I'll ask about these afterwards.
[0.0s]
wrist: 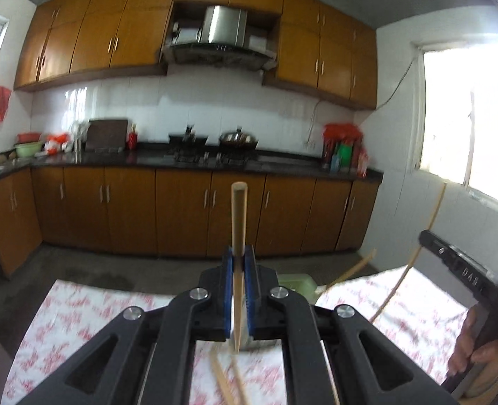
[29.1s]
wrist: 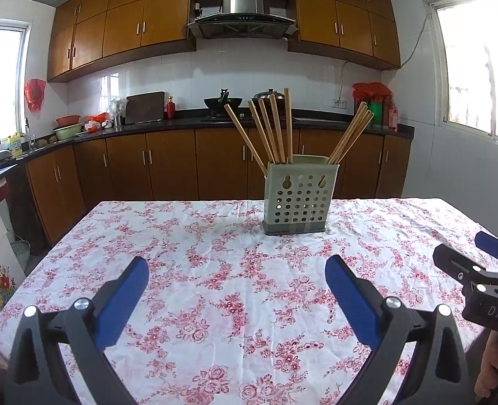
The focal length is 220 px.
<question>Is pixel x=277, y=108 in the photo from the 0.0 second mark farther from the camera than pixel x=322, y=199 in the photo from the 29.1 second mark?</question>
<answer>yes</answer>
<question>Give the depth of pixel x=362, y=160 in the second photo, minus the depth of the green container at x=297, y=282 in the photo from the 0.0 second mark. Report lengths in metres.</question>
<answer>1.22</answer>
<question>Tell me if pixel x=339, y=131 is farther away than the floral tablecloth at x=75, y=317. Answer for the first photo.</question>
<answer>yes</answer>
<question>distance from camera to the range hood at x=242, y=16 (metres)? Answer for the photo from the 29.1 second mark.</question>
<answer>1.18</answer>
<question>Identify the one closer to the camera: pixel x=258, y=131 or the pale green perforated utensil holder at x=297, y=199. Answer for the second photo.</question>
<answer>pale green perforated utensil holder at x=297, y=199</answer>
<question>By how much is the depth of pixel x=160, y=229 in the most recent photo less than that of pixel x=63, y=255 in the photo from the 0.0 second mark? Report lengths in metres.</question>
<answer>0.79</answer>
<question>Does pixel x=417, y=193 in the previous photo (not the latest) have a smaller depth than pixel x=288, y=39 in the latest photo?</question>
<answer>yes</answer>
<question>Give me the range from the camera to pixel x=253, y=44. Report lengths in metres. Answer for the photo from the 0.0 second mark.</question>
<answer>1.63</answer>
